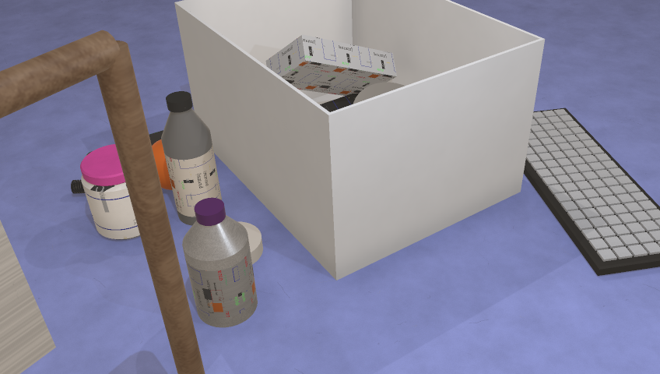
Operator: Report the depth value at the box at <331, 65>.
Robot: About 35.2 inches
Operator: Need the closer of the bottle at <219, 266> and the keyboard at <591, 195> to the camera.
Robot: The bottle
Operator: If I'm looking through this camera, how far away is the spot at pixel <96, 70>?
Robot: About 13.6 inches
Operator: Camera distance of the spot at pixel <553, 105>?
Robot: About 42.4 inches
Operator: What is the depth value of the spot at pixel <383, 230>?
Robot: About 30.0 inches
Operator: Determine the distance from the spot at pixel <245, 171> to the box at <331, 65>.
Robot: About 7.4 inches
Operator: distance from camera to the spot at pixel <245, 171>?
Robot: About 35.5 inches
Operator: Is it the spot at pixel <380, 85> or the spot at pixel <348, 213> that's farther from the camera?
Robot: The spot at pixel <380, 85>
